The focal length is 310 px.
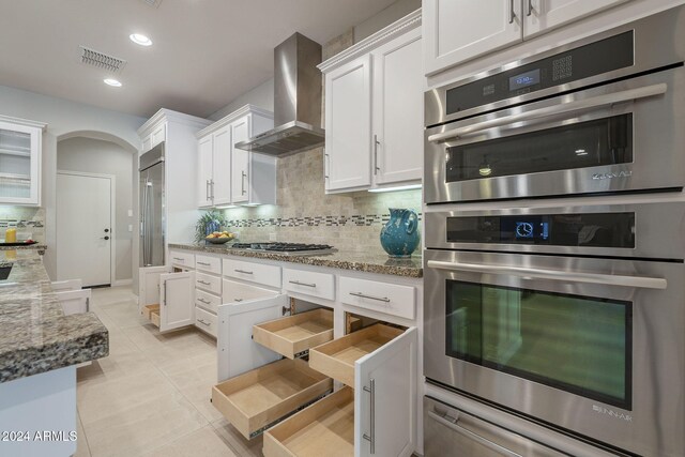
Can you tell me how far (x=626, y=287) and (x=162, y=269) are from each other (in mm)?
3980

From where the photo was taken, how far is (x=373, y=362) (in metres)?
1.12

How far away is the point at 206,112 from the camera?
4.52 metres

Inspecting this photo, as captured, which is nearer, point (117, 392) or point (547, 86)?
point (547, 86)

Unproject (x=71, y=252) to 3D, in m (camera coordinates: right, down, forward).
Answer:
(-4.77, 0.41, 5.49)

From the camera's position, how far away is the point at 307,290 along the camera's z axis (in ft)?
6.27

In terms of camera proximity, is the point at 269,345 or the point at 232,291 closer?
the point at 269,345

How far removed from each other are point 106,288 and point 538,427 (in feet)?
22.5

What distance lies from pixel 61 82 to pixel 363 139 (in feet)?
12.9

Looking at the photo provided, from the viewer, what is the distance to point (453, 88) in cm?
129

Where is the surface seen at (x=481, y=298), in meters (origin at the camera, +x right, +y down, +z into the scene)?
(0.54, 0.27, 1.21)

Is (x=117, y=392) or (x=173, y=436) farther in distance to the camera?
(x=117, y=392)

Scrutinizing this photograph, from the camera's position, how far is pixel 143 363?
8.43ft

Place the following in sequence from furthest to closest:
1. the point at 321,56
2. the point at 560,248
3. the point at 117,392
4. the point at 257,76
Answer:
the point at 257,76 → the point at 321,56 → the point at 117,392 → the point at 560,248

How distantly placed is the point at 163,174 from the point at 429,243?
3649mm

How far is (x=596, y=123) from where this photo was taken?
987mm

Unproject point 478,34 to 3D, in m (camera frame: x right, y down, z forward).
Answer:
(0.53, -0.76, 1.22)

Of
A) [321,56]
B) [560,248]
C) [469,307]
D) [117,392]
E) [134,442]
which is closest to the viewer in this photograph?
[560,248]

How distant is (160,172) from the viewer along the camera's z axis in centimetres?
391

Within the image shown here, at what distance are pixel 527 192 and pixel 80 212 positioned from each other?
7.01m

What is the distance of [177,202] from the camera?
12.7 feet

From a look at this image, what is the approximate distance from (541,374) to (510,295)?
0.90 ft

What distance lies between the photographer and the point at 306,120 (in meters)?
2.71
